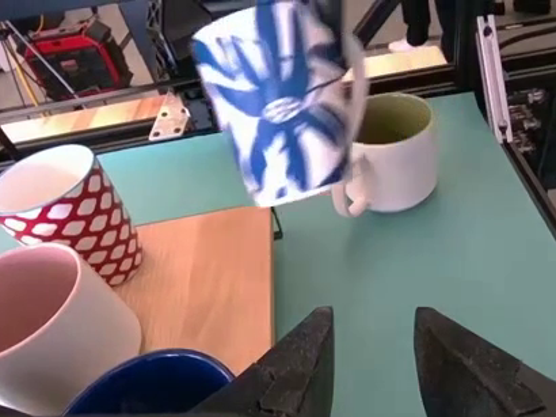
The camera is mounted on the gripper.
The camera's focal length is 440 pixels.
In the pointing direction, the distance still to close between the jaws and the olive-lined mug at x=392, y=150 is 31.0 cm.
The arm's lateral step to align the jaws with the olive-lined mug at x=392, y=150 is 4.1 cm right.
